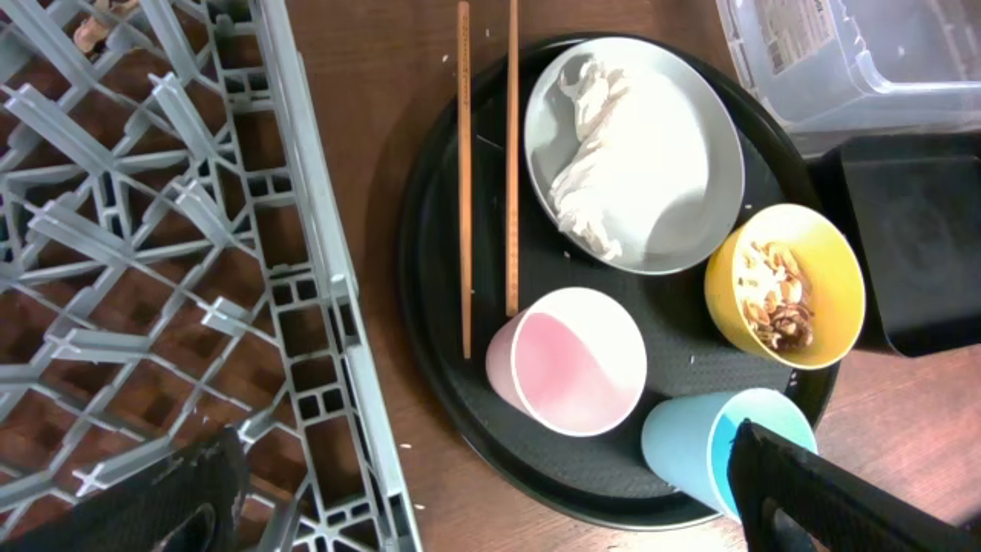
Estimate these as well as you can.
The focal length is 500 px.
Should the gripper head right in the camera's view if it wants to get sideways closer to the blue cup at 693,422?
yes

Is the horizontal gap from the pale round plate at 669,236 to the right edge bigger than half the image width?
no

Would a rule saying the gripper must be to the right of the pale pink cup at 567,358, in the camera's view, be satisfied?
no

